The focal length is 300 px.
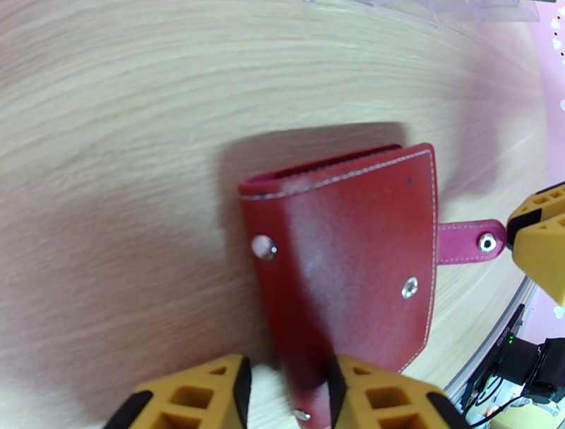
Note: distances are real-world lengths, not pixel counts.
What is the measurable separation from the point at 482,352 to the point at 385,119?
30.8cm

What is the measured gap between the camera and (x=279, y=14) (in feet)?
0.252

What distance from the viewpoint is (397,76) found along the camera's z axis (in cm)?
10.7

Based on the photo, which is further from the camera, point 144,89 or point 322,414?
point 322,414

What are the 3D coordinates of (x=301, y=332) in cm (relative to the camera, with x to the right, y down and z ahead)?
(0.5, 3.3, 8.4)

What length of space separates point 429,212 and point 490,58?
175 mm

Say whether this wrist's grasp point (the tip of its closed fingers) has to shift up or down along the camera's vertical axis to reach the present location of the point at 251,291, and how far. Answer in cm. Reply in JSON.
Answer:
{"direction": "up", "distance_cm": 2.7}

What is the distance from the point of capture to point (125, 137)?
6.4cm

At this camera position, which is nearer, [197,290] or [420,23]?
[197,290]

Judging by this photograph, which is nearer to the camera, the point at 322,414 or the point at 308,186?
the point at 308,186

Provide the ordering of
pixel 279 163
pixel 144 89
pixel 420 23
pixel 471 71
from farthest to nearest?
pixel 471 71, pixel 420 23, pixel 279 163, pixel 144 89

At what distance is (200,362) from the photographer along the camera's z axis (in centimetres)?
8.4

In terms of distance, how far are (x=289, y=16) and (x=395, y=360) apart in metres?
0.144

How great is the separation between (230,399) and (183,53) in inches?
3.57

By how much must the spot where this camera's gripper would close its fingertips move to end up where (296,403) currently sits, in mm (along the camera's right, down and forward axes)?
(2, 21, 6)

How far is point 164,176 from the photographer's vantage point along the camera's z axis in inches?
2.79

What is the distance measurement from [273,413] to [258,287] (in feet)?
0.203

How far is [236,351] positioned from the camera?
0.090 m

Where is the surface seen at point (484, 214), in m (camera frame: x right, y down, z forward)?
(0.140, -0.004, 0.171)

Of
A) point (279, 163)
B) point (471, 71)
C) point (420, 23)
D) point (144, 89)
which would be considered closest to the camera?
point (144, 89)

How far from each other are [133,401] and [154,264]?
38mm

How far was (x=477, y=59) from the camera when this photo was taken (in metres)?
0.147

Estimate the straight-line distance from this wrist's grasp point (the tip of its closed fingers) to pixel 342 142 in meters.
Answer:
0.077

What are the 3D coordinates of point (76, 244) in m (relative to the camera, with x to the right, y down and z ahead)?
(-0.053, 0.006, 0.061)

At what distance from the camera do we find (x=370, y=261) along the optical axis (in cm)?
9.1

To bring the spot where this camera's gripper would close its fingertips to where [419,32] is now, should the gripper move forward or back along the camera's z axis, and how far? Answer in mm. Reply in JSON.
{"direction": "forward", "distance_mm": 21}

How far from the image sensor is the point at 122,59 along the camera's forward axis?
0.058 m
